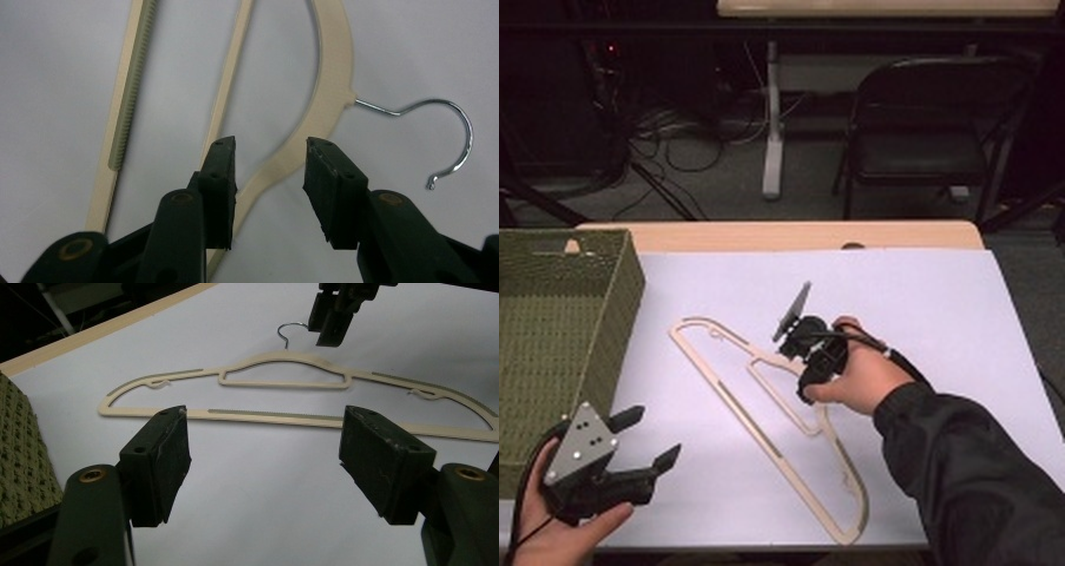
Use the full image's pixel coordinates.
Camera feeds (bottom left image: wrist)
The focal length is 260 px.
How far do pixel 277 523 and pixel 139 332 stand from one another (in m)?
0.37

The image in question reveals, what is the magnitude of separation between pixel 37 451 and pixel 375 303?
51.2 centimetres

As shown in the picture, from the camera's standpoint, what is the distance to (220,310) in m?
0.45

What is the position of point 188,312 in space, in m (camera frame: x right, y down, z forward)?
(-0.105, -0.196, 0.449)

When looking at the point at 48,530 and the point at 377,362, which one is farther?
the point at 377,362

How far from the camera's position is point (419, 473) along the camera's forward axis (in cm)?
7.2

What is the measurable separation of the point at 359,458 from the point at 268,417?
179 millimetres

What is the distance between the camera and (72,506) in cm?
5.9

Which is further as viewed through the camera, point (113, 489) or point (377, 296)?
point (377, 296)

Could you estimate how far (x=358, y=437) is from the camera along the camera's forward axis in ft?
0.30

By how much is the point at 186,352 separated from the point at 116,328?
0.619ft

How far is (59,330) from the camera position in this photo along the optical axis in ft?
5.14

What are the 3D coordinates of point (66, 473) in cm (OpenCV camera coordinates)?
(-17.2, 4.7, 23.8)

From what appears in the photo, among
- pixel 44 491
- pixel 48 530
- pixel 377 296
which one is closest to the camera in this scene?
pixel 48 530

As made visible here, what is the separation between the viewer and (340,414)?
266 mm

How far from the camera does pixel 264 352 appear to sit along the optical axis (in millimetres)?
351

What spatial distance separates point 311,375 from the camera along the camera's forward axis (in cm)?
31.1
